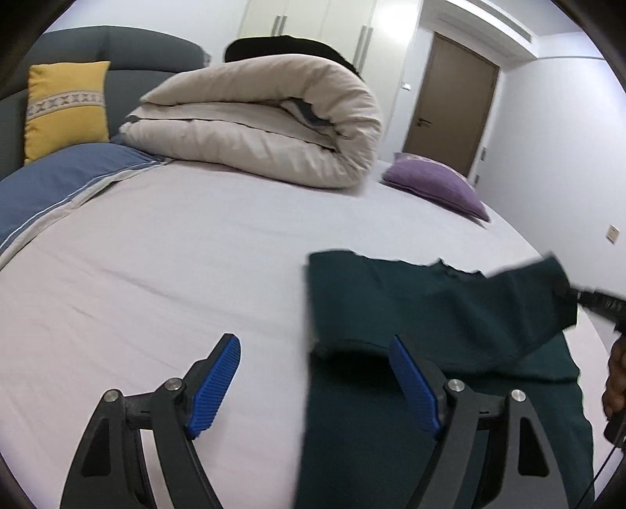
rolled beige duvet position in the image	(254, 125)
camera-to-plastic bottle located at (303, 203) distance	No plastic bottle in view.
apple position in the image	Apple not visible.
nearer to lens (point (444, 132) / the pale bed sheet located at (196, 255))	The pale bed sheet located at (196, 255).
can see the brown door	Yes.
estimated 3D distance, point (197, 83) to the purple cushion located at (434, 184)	87cm.
